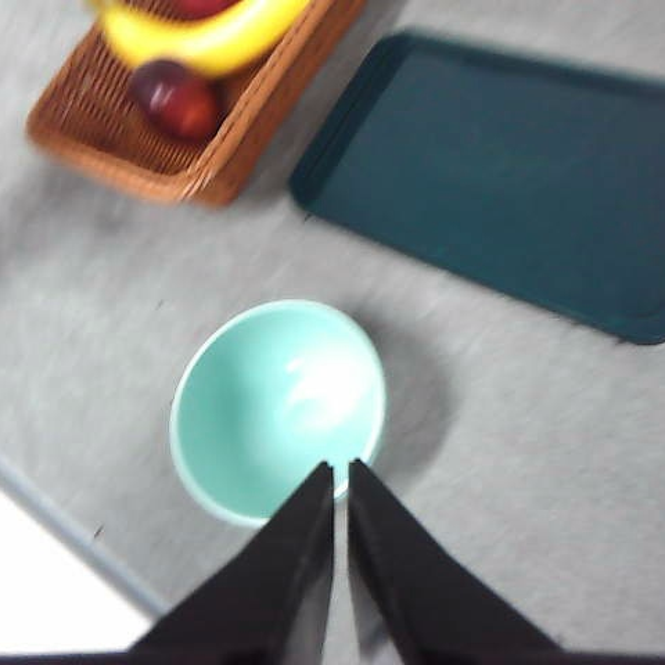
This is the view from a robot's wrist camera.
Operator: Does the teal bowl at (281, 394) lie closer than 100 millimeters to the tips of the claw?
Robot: no
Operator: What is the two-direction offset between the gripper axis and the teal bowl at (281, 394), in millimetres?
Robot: left: 35 millimeters, down: 103 millimeters
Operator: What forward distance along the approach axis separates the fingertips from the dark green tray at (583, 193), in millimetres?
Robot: about 270 millimeters
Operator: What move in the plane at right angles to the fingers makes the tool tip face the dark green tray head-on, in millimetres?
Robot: right: 145 millimeters, up: 14 millimeters
